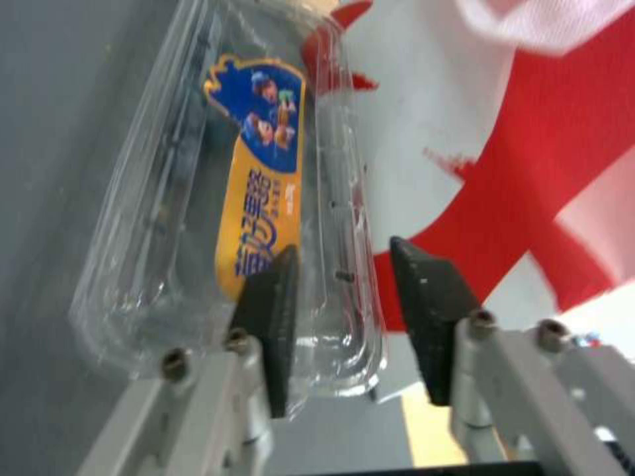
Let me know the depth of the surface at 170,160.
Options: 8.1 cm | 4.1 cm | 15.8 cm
15.8 cm
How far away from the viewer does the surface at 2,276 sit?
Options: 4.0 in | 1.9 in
4.0 in
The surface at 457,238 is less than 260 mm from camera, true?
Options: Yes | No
Yes
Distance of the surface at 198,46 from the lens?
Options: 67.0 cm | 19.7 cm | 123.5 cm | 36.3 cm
19.7 cm
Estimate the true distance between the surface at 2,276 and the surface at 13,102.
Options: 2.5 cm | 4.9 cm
4.9 cm
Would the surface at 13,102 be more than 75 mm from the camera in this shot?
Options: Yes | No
Yes
